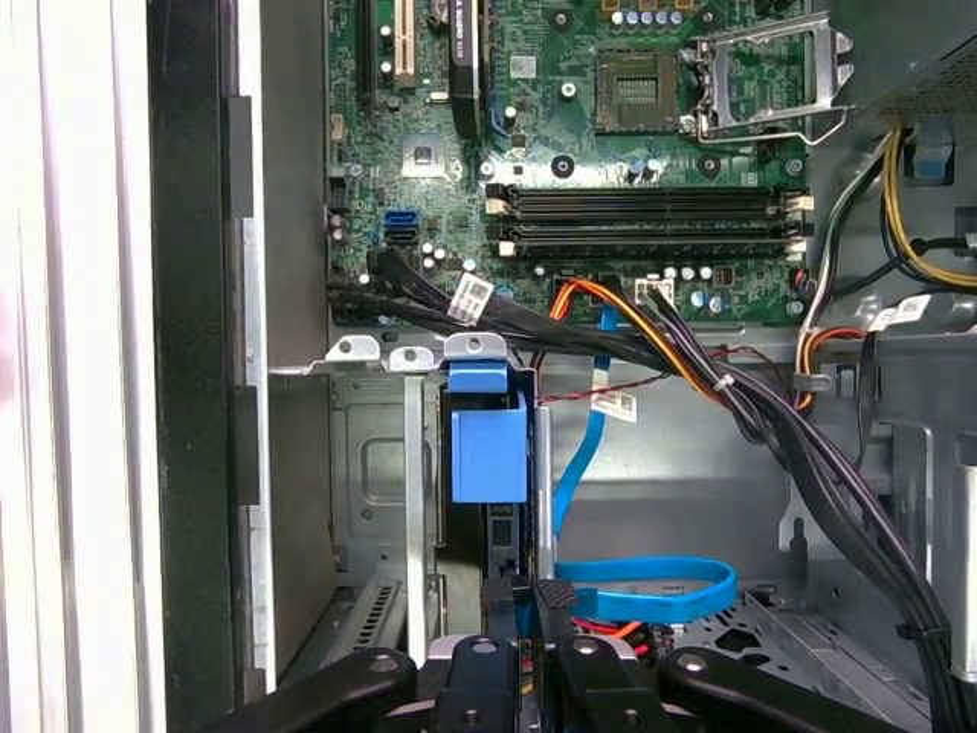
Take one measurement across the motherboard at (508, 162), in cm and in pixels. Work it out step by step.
True size ≈ 24.4 cm
Endpoints: (328, 162), (805, 162)
Apparent size = 805 − 328 = 477 px
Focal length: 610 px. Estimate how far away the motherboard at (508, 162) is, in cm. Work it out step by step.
Depth = focal length × true size ÷ apparent size = 610 × 24.4 ÷ 477 = 31.2 cm
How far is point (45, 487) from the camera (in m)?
0.34
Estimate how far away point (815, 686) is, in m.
0.24
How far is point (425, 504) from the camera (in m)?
0.18
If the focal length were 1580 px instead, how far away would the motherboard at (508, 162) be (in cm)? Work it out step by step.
Depth = focal length × true size ÷ apparent size = 1580 × 24.4 ÷ 477 = 80.8 cm
